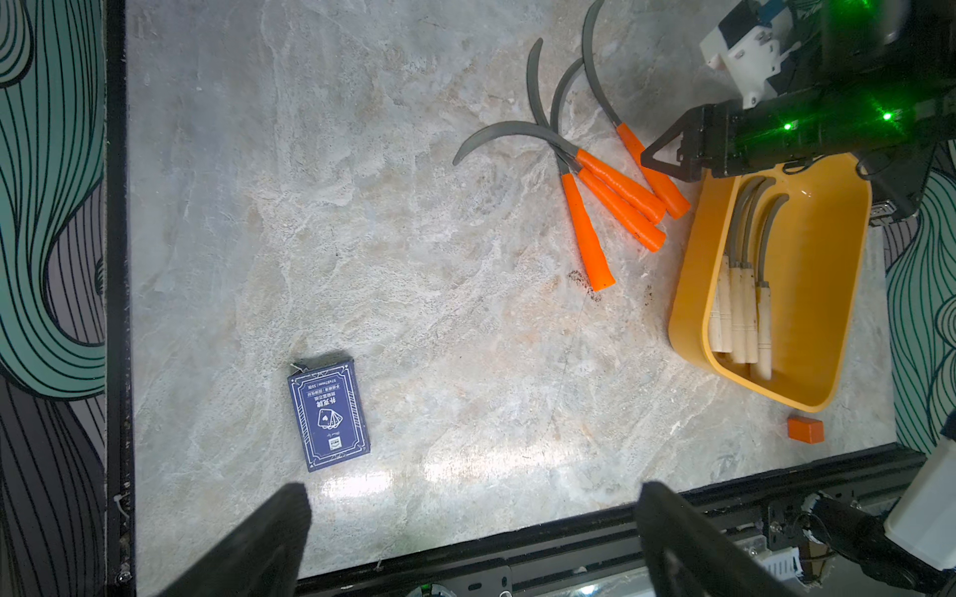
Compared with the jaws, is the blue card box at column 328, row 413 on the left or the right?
Left.
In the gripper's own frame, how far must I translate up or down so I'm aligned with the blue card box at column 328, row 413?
153 millimetres down.
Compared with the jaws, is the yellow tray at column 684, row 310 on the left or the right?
Right.
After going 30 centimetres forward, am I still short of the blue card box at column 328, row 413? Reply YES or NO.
NO.
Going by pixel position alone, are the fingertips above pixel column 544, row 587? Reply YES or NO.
YES.
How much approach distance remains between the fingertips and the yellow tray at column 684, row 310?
About 324 millimetres.
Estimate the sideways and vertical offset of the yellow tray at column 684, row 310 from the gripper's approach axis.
277 millimetres right, 115 millimetres down.
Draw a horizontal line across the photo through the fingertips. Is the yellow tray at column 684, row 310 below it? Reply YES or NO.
NO.
